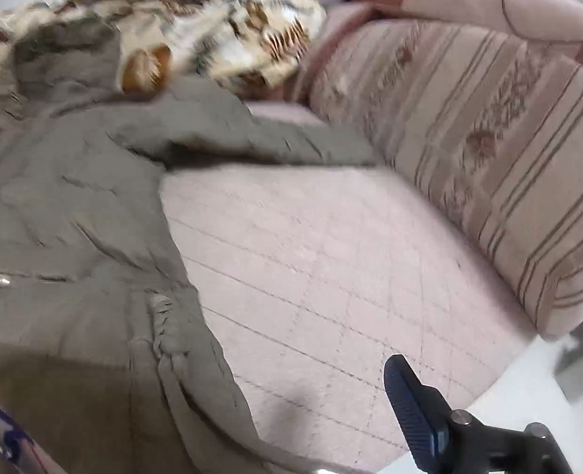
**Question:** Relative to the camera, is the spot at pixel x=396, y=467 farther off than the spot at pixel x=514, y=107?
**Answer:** no

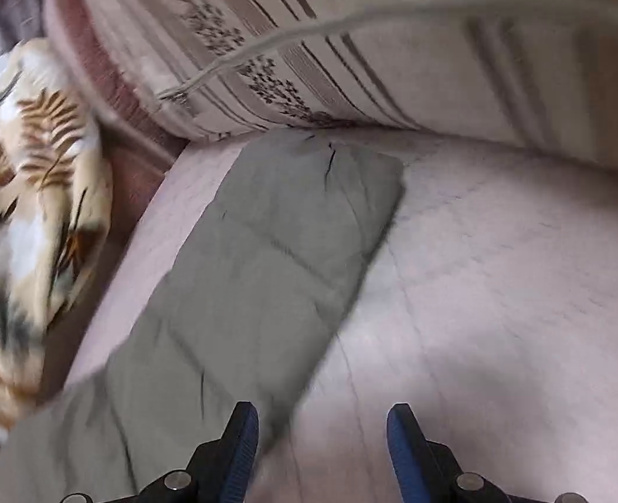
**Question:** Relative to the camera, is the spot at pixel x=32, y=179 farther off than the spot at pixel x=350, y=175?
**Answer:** yes

